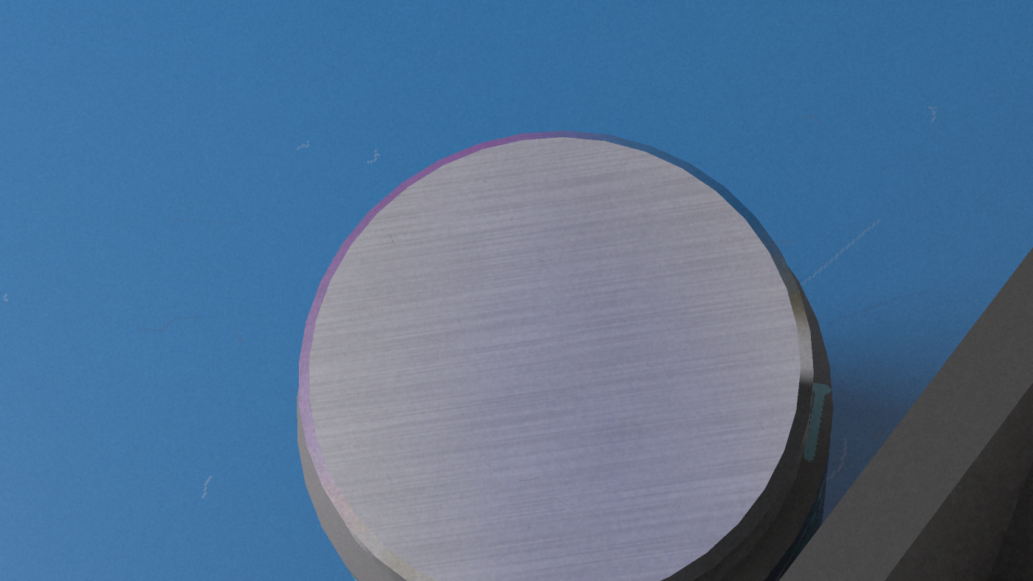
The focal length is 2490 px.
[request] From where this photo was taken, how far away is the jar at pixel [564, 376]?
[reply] Approx. 379 millimetres
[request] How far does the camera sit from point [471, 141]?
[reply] Approx. 528 millimetres
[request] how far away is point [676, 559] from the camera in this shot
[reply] Approx. 367 millimetres
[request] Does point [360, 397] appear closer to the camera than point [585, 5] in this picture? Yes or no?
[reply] Yes
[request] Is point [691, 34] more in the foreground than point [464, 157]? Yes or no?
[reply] No
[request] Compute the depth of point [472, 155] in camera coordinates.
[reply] Approx. 392 millimetres
